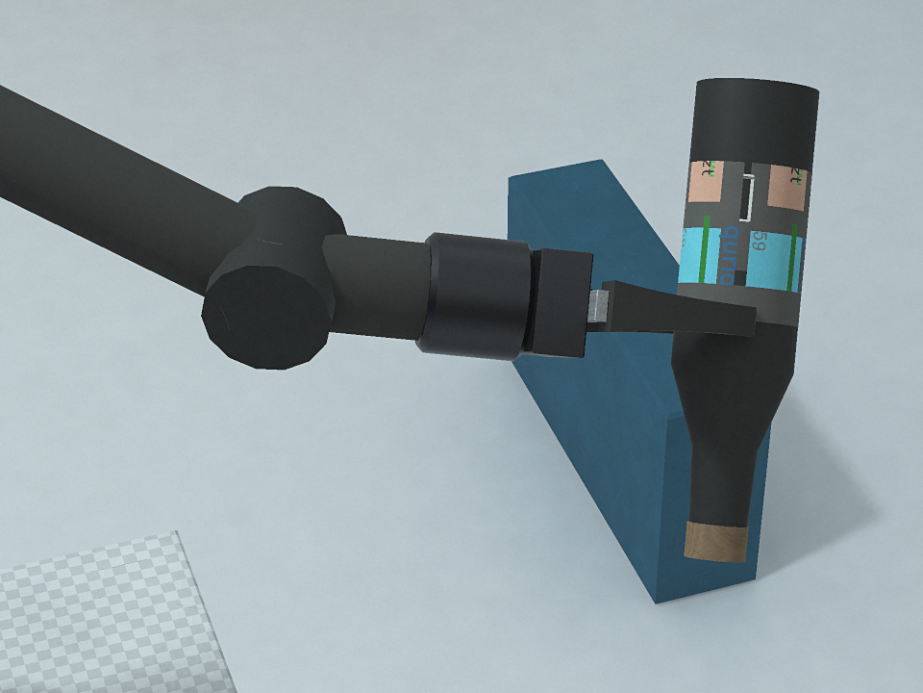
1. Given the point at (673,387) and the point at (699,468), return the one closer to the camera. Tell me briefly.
The point at (699,468), it seems.
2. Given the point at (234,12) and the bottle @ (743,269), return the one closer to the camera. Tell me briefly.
The bottle @ (743,269), it seems.
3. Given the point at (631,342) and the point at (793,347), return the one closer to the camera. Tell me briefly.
The point at (793,347), it seems.
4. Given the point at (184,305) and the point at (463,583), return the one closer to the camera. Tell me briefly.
The point at (463,583), it seems.
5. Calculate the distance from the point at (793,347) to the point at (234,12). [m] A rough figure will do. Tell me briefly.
2.5 m
